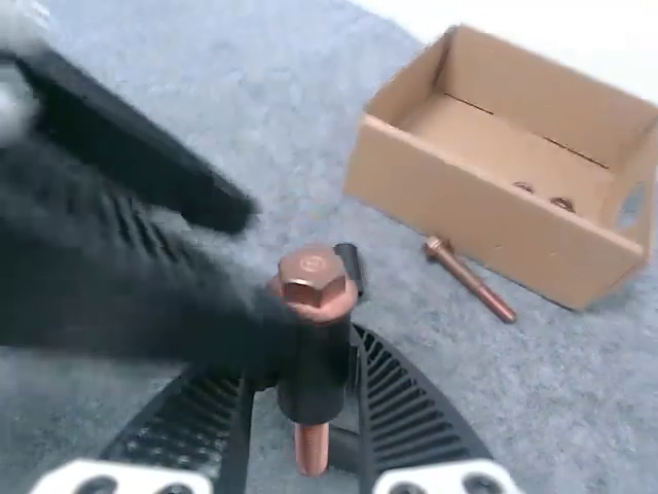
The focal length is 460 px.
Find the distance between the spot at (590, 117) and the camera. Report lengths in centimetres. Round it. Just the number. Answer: 40
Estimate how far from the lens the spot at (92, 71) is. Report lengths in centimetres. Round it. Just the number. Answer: 38
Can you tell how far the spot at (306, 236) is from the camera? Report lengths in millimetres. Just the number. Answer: 314
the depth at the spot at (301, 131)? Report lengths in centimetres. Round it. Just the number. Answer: 38
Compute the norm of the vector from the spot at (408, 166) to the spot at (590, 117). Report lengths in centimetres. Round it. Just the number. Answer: 21
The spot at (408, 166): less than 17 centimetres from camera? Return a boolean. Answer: false
